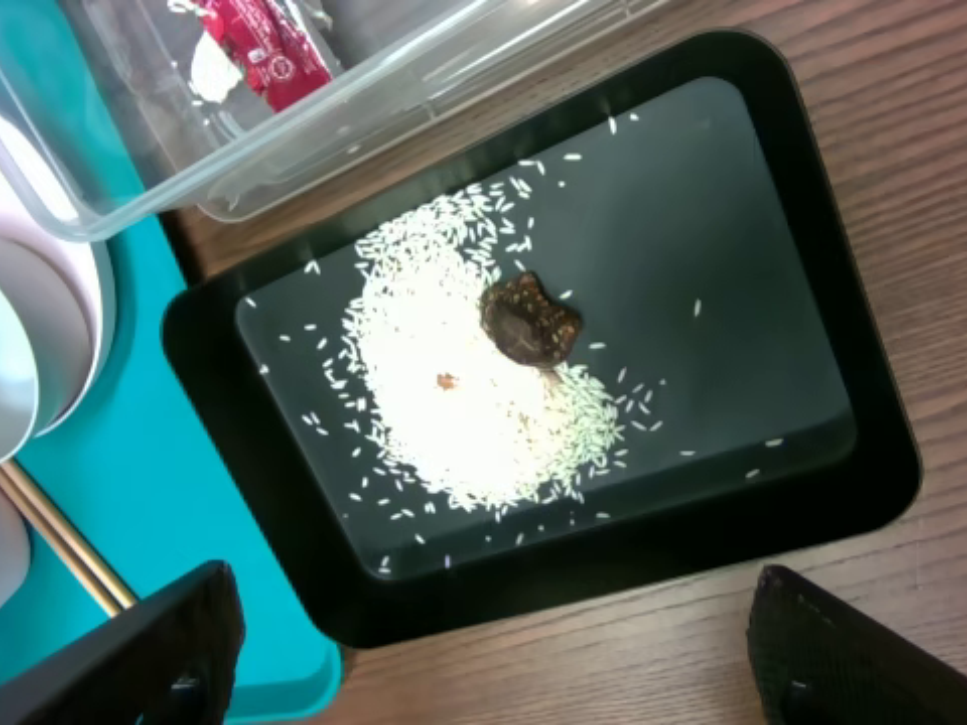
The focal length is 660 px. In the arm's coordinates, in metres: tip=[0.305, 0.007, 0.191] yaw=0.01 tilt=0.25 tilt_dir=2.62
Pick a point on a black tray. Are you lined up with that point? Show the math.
Black tray: pixel (687, 214)
Going straight down, the gripper lands at: (592, 307)
Error right in the image ≈ 0.036 m
Error up in the image ≈ 0.039 m
Image right, in the arm's axes = (cos(yaw), sin(yaw)) = (cos(0.01), sin(0.01)) = (1.000, 0.010)
Image up, in the arm's axes = (-sin(yaw), cos(yaw)) = (-0.010, 1.000)
Move = error right · image right + error up · image up = 0.036 · (1.000, 0.010) + 0.039 · (-0.010, 1.000) = (0.036, 0.039) m
Goal = tip + move = (0.305, 0.007) + (0.036, 0.039) = (0.341, 0.046) m
Distance to move = √(0.036² + 0.039²) = 0.053 m
Lined up (within 0.02 m)? 0.053 ≥ 0.02, so no
